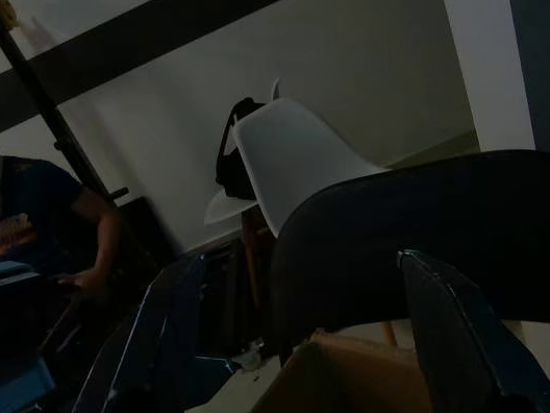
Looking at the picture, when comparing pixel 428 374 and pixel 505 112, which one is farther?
pixel 505 112

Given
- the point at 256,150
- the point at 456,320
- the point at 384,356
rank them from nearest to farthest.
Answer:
the point at 456,320
the point at 384,356
the point at 256,150

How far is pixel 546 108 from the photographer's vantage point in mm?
527

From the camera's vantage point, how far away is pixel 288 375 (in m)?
0.417

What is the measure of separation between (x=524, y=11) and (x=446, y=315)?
0.536 m

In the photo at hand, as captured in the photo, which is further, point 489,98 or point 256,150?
point 256,150

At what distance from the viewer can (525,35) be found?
0.498m

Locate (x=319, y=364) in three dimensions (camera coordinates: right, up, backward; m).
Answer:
(0.046, -0.165, -0.443)

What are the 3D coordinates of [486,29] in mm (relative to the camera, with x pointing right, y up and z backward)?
(276, 230, -552)

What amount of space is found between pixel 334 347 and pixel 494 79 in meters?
0.426

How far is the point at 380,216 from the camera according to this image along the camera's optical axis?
0.453 m

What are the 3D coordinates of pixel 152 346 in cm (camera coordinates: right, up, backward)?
(-2.1, -2.4, -7.3)

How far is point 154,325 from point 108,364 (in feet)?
0.034

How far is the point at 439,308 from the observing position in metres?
0.087

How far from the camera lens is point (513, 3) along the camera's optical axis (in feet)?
1.590

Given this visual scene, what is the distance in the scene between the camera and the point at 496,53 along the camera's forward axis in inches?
21.71

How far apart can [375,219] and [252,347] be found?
0.947 m

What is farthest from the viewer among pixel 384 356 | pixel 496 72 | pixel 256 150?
pixel 256 150

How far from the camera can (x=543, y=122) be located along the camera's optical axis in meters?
0.533

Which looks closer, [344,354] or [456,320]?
[456,320]

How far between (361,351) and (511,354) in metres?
0.348

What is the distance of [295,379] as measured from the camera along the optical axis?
1.382ft

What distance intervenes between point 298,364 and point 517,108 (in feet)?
1.400
